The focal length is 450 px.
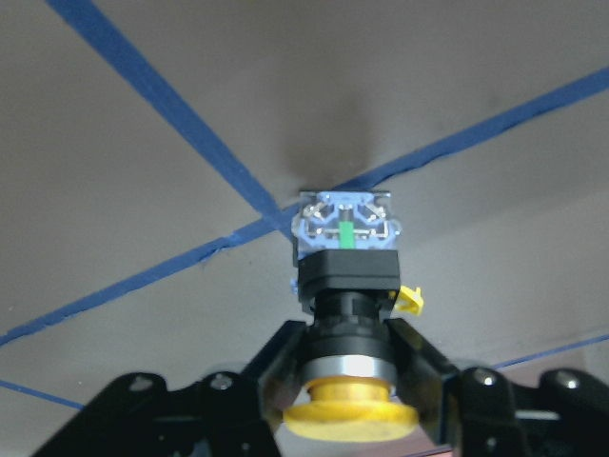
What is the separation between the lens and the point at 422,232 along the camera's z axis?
20.7cm

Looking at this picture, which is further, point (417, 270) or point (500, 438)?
point (417, 270)

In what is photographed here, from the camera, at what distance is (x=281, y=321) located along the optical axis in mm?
261

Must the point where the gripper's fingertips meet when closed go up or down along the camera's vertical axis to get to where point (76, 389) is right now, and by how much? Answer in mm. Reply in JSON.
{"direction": "down", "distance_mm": 76}

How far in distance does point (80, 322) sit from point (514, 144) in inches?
9.18

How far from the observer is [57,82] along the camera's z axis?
136 millimetres

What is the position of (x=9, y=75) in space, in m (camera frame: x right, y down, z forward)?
(-0.091, -0.045, 0.133)

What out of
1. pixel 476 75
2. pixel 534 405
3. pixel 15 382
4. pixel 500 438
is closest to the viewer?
pixel 500 438

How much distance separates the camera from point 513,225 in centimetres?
20.8

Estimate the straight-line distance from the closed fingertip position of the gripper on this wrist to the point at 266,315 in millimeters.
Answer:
103

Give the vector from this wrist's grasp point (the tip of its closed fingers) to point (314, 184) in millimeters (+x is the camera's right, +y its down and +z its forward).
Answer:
(-11, -56, 18)

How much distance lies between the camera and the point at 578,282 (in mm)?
254

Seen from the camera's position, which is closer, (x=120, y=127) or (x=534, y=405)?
(x=534, y=405)

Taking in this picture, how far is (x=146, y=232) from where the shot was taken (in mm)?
192

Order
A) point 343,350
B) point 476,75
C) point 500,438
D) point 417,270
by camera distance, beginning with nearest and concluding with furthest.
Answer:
point 500,438, point 343,350, point 476,75, point 417,270

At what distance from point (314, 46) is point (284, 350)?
90 mm

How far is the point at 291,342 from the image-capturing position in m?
0.133

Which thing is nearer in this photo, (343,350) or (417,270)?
(343,350)

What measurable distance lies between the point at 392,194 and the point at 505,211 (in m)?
0.056

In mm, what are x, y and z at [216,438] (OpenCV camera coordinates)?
(-20, 44, 94)

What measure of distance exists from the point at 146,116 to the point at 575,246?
21.0 cm

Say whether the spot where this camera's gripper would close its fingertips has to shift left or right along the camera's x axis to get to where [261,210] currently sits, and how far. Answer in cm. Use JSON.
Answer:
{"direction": "left", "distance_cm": 3.3}

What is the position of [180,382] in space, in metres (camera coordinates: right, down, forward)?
(-0.094, 0.110, 0.316)

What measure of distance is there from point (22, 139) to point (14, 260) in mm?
74

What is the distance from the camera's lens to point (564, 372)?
10.6 cm

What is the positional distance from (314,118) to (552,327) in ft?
0.780

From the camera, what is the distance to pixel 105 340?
0.858 ft
